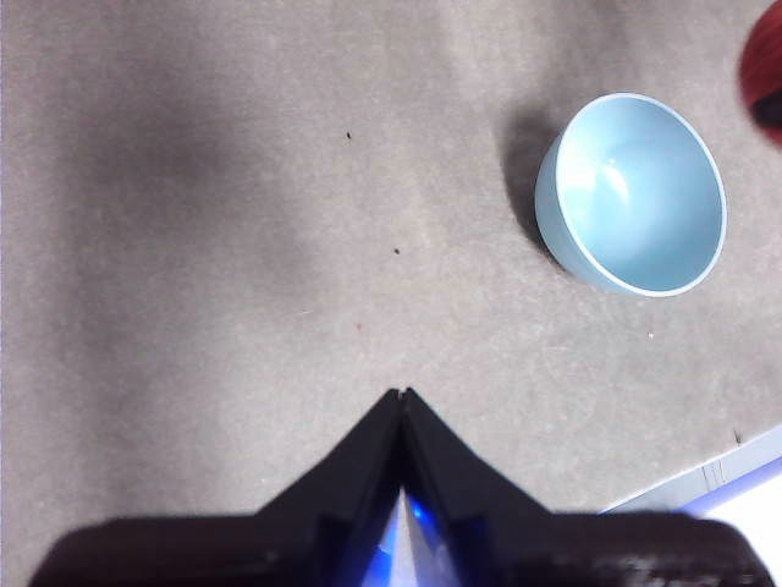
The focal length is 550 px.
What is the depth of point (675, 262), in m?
0.336
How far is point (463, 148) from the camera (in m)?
0.347
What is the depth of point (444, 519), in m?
0.077
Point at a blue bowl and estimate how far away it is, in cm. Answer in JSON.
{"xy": [628, 188], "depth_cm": 37.1}
